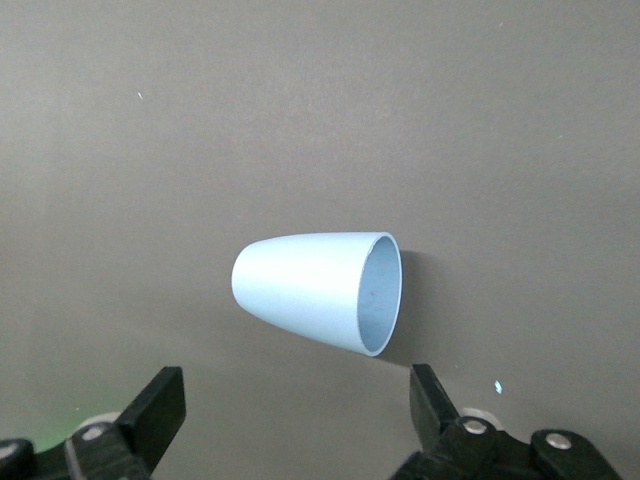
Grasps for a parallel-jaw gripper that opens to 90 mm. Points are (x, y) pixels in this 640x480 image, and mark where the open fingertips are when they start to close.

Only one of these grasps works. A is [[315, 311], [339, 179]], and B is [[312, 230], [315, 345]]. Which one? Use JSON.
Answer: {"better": "B", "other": "finger_hits_object"}

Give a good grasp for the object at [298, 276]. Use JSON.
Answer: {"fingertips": [[311, 223], [313, 351]]}

